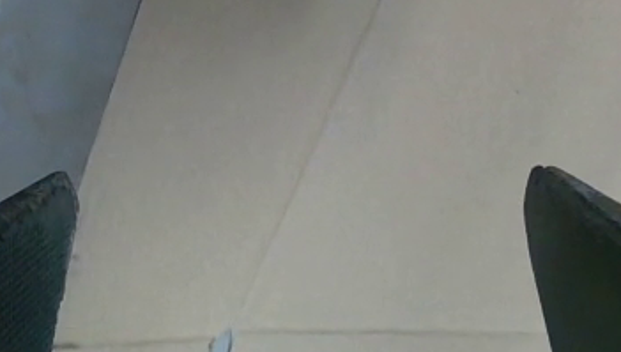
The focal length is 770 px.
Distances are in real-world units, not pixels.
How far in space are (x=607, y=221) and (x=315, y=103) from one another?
0.118 m

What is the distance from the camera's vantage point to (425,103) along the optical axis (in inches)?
9.34

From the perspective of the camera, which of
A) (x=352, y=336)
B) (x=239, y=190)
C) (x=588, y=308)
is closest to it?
(x=588, y=308)

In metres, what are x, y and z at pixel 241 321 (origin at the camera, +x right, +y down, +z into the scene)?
(-0.022, 0.046, 0.250)

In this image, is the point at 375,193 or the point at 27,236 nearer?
the point at 27,236

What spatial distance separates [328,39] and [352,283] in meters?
0.092

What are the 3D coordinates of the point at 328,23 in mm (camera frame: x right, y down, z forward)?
(5, -42, 207)

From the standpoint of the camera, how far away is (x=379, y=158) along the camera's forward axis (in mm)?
241

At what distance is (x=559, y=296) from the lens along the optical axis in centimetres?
13.0

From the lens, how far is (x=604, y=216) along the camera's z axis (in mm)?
115

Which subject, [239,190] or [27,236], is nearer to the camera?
[27,236]

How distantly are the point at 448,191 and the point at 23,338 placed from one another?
168mm

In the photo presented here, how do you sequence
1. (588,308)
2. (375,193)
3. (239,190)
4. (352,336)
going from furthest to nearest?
(352,336) → (375,193) → (239,190) → (588,308)

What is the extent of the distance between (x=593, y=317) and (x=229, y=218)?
12.9cm

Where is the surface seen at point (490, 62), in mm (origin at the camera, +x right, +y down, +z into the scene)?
(57, -36, 240)

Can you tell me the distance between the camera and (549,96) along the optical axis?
25.9cm

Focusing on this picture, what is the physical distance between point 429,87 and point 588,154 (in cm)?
8.4

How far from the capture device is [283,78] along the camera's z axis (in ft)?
0.689

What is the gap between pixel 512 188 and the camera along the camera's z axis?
0.273 meters

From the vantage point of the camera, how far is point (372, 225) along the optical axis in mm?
254

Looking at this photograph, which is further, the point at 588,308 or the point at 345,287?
the point at 345,287

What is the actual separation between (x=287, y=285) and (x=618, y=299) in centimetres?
15.4

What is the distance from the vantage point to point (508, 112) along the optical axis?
25.4cm
